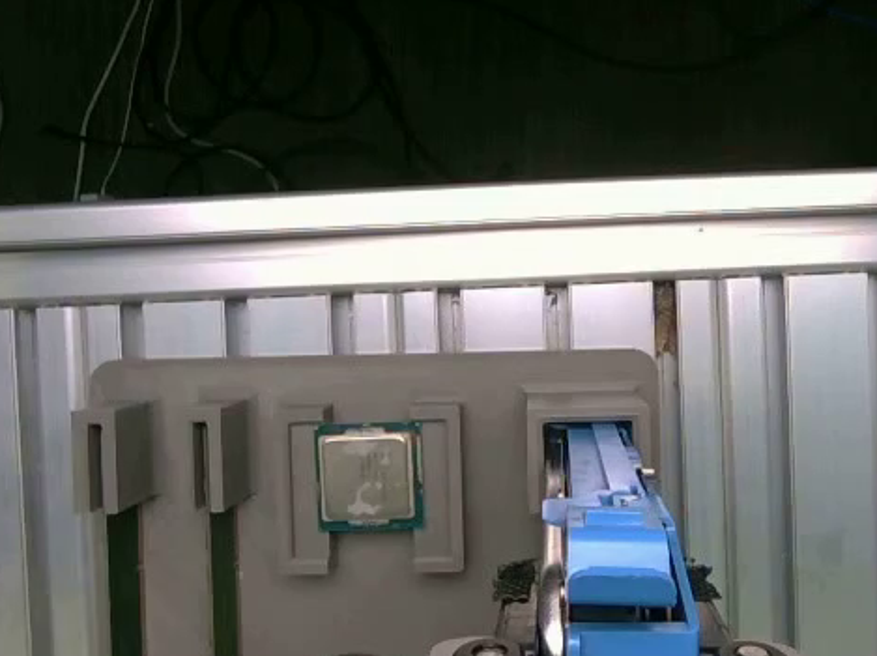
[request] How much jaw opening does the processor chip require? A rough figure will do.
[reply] ~35 mm
